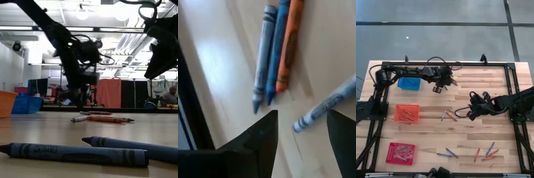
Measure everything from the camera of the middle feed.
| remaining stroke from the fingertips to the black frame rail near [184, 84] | 0.081 m |
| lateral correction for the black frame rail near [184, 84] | left |
